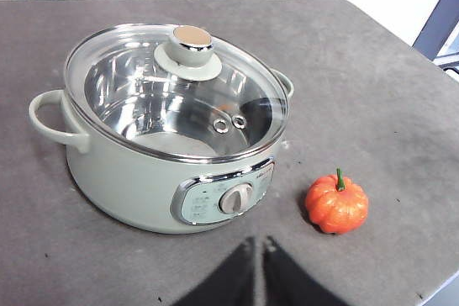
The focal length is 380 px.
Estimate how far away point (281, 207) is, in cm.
52.3
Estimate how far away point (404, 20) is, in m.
1.592
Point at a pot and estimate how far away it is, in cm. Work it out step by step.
Location: (143, 172)
Edges: (63, 73), (270, 182)
Size in the image = √((270 - 63)² + (182 - 73)²) = 234 px
Real size ≈ 23.4 cm
Depth = focal length × real size / size in the image = 380 × 23.4 / 234 = 38.0 cm
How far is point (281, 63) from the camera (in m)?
0.805
